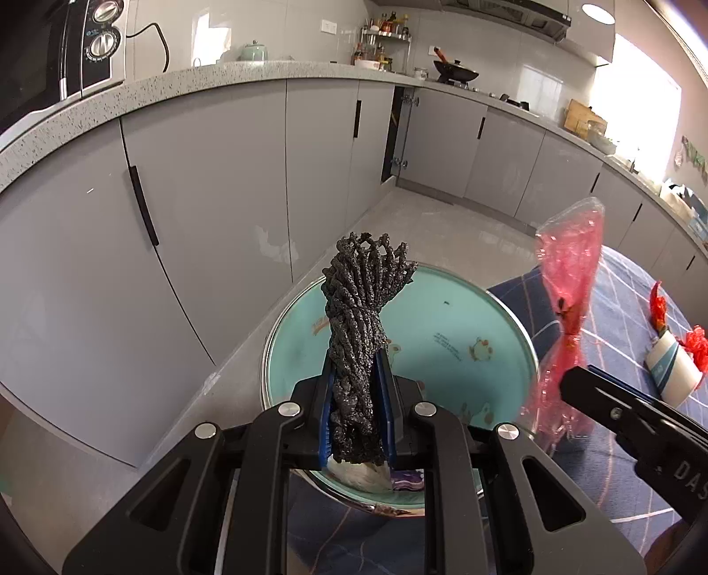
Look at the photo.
How far is the stove located at (458, 84) from me, looking through this camera?
A: 0.322 m
B: 0.647 m
C: 1.300 m
C
Which is the more faraway one, the teal trash bin located at (469, 310) or the point at (237, 338)?
A: the point at (237, 338)
B: the teal trash bin located at (469, 310)
A
Estimate how far from the lens the point at (269, 378) is.
A: 0.169 m
B: 0.101 m
C: 0.061 m
A
How far does the point at (296, 412) lie from the point of view of this shot?
A: 0.077 m
B: 0.149 m
C: 0.039 m
A
